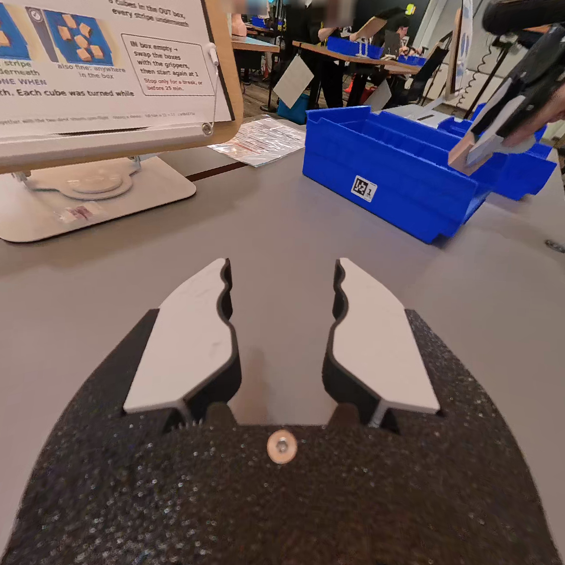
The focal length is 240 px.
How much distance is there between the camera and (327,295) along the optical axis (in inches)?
10.65

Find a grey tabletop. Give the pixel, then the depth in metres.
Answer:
(276, 216), 0.362 metres

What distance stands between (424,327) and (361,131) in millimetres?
591

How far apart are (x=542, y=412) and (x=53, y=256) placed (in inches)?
19.13

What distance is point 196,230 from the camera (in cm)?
31.2

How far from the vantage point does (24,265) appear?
0.778 ft

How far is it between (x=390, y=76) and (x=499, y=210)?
168.05 inches

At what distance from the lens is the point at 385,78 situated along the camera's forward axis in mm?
3339

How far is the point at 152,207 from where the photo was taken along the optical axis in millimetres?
325

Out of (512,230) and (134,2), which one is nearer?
(134,2)

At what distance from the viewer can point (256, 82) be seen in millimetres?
4509

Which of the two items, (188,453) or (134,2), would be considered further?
(134,2)

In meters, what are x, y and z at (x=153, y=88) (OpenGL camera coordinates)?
(-0.129, 0.194, -0.241)

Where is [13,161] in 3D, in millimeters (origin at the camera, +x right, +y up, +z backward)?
(-204, 92, -184)

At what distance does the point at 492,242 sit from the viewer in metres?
0.407

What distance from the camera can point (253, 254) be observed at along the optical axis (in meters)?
0.298

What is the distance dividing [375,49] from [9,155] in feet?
13.043

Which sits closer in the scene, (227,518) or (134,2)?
(227,518)
